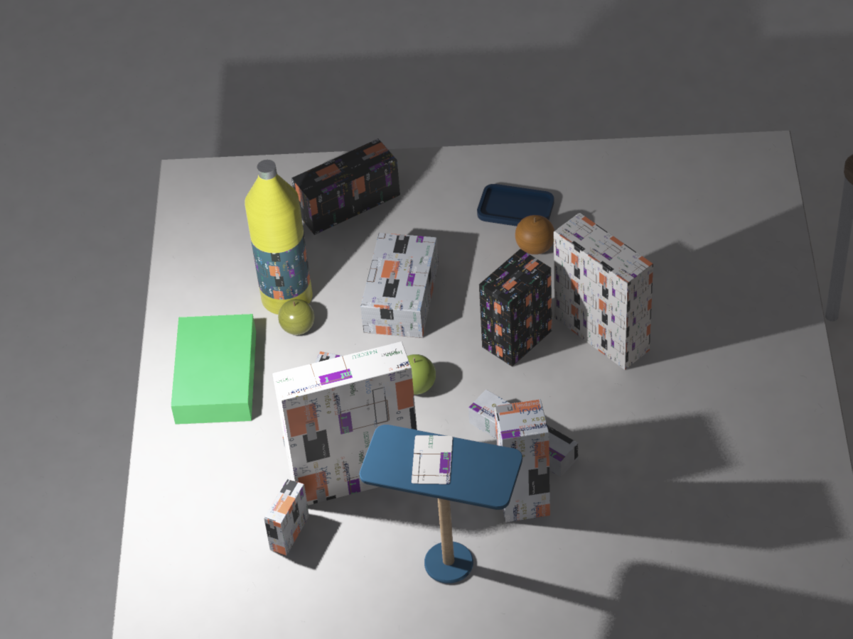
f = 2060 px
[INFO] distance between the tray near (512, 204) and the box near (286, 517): 0.80 metres.
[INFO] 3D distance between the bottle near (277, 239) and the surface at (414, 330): 0.28 metres.
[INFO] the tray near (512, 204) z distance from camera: 3.63 metres.
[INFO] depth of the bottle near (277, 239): 3.35 metres.
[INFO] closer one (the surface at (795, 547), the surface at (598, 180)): The surface at (795, 547).
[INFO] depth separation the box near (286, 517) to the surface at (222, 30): 2.08 metres.
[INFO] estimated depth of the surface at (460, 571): 3.12 metres.
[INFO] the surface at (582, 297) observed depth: 3.34 metres.
